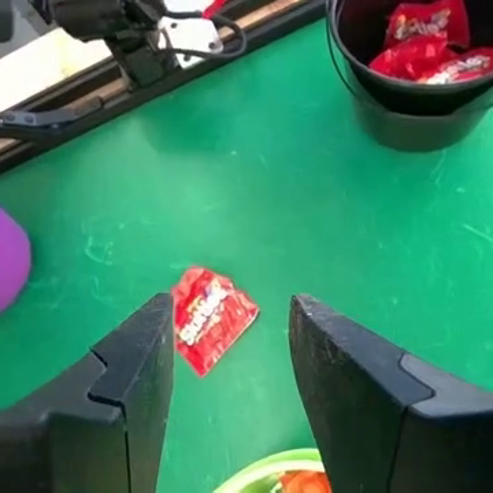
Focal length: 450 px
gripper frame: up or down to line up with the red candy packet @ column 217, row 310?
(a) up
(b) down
(b) down
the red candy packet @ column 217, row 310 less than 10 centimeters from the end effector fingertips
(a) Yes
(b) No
(b) No
